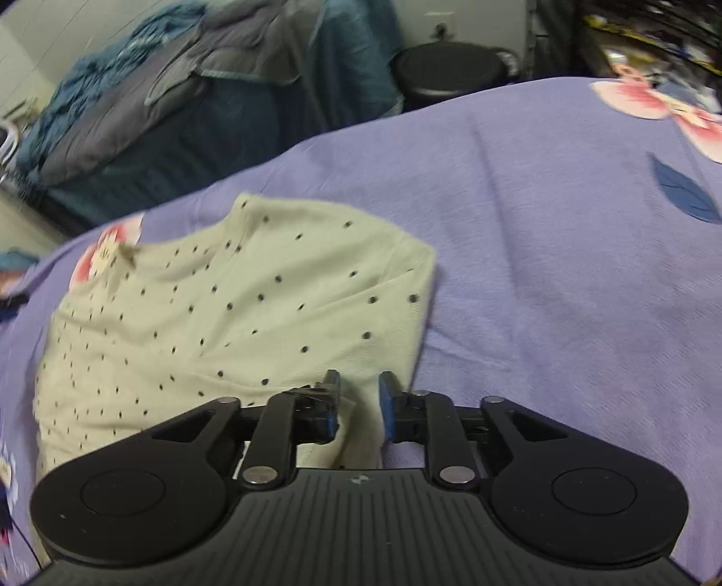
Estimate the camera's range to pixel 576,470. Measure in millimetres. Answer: 50 millimetres.
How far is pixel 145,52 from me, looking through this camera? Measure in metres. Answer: 0.872 metres.
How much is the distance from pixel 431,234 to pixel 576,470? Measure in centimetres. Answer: 16.4 centimetres.
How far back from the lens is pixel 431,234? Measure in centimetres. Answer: 19.7 centimetres.
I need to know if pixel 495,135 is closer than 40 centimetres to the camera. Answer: Yes.
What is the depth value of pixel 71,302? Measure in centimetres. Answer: 31.4 centimetres.
